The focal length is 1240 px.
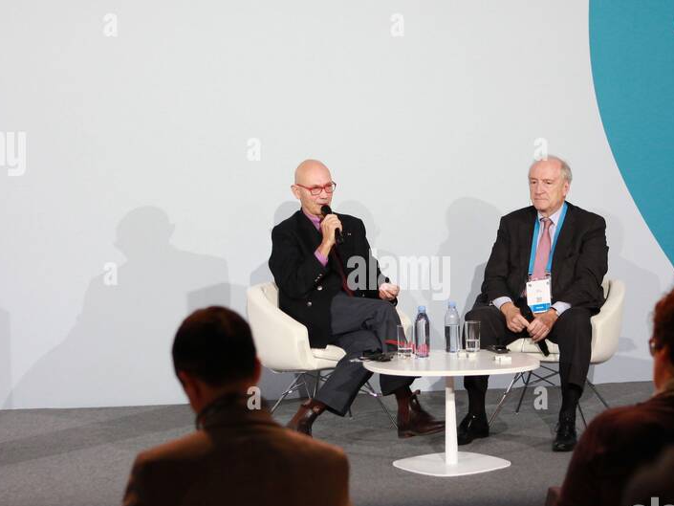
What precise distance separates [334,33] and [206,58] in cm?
72

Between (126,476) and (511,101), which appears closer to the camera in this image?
(126,476)

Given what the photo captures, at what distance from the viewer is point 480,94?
721 centimetres

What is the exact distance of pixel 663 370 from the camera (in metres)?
2.68

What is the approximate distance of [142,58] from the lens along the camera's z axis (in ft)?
22.5

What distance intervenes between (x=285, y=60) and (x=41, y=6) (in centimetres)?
132

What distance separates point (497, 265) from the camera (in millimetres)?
6390

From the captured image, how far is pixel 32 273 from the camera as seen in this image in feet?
22.4

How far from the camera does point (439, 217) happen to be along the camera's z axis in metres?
7.21

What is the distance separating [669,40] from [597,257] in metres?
1.87

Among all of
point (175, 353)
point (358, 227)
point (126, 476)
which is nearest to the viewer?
point (175, 353)

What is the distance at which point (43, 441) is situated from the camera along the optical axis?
238 inches

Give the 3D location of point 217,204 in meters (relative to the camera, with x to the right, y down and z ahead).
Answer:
(-0.66, -0.27, 6.96)

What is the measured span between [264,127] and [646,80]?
2301 millimetres

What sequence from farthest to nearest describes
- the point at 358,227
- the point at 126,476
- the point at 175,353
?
the point at 358,227 > the point at 126,476 > the point at 175,353

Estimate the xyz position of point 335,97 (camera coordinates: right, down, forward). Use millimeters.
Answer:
(-9, -873, 7050)

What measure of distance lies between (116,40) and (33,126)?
0.64m

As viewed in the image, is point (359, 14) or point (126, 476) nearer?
point (126, 476)

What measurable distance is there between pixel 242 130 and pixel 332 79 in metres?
0.58

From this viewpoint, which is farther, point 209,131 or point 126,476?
point 209,131

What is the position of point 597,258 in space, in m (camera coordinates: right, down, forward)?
(1.31, 0.03, 6.21)

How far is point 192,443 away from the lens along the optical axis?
236 centimetres

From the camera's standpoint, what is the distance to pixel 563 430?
5685 mm
